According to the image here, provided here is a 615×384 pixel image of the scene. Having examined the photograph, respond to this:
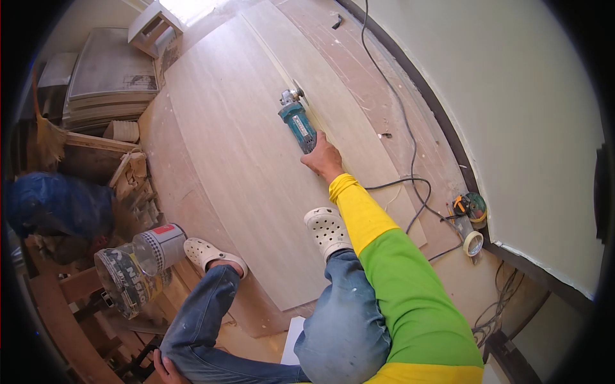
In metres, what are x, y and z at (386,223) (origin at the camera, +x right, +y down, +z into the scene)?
(0.139, 0.054, 0.334)

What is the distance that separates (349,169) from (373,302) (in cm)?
41.6

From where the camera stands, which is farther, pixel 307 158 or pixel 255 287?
pixel 255 287

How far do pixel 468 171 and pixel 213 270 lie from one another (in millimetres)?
897

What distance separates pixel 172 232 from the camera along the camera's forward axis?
0.627 metres

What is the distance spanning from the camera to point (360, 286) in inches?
11.04

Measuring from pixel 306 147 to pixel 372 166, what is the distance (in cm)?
20.8

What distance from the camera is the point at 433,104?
20.26 inches

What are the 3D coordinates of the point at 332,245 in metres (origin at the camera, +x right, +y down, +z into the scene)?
(0.067, 0.144, 0.541)

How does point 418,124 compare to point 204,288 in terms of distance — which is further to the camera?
point 418,124

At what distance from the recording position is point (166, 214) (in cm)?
71.0

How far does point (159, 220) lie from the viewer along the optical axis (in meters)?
0.700

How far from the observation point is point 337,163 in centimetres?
49.7

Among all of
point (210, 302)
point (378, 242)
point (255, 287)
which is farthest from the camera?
point (255, 287)

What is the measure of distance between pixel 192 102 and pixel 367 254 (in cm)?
79.2

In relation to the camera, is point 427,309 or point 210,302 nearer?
point 427,309

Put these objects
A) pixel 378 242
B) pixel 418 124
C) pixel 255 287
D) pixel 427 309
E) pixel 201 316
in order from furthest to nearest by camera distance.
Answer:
pixel 255 287 → pixel 418 124 → pixel 201 316 → pixel 378 242 → pixel 427 309

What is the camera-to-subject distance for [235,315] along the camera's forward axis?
2.395 ft

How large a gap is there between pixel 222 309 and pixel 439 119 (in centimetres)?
93.6

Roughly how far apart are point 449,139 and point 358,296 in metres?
0.611

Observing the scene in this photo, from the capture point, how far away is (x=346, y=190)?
42.0 centimetres

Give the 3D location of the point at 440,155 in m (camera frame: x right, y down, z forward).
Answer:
(0.448, -0.129, 0.557)

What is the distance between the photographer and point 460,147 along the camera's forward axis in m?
0.484
